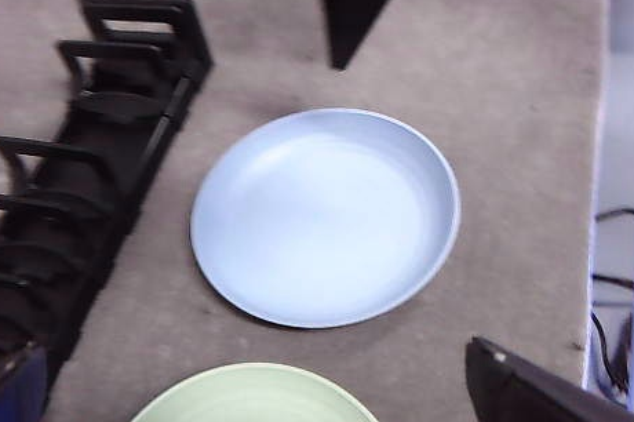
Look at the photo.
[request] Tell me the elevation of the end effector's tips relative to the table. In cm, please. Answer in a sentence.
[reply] The tips are 28.3 cm up.
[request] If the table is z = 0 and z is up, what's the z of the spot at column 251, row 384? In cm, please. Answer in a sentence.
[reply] Its height is 1.5 cm.
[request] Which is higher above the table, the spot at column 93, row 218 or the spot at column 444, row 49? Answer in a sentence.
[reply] It's the spot at column 93, row 218.
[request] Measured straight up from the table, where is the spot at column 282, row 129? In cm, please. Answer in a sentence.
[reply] It's 1.7 cm up.
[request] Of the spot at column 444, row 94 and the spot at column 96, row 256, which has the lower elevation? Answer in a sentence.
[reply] The spot at column 444, row 94 is lower.
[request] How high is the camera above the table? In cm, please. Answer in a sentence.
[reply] It's 40.6 cm up.
